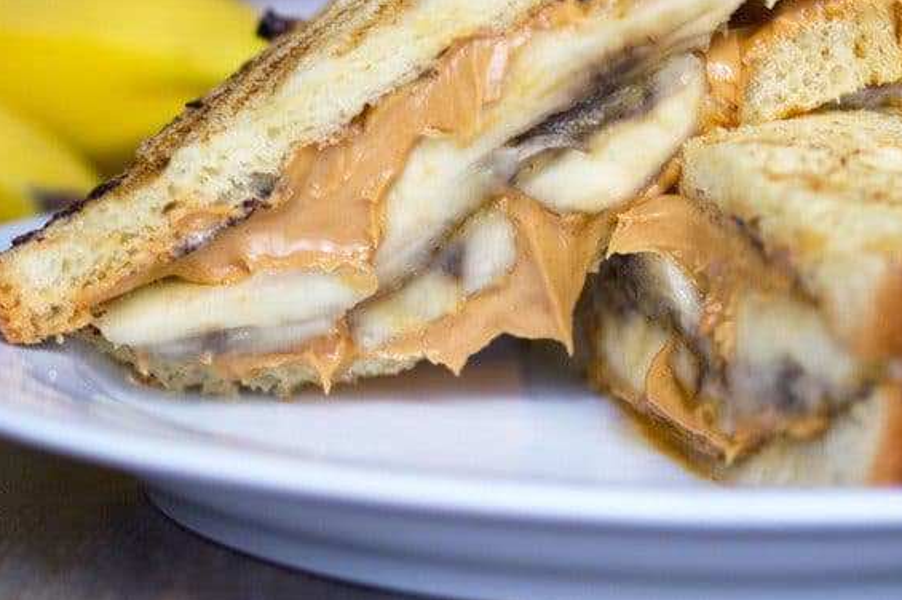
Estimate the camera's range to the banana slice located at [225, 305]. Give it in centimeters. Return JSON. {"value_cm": 37.6}
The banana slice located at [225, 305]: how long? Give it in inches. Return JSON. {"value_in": 1.4}
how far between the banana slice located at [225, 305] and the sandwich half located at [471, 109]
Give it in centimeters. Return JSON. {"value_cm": 3.9}
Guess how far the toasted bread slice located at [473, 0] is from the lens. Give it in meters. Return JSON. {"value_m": 0.378}
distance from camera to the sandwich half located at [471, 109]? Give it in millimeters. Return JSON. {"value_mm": 375}
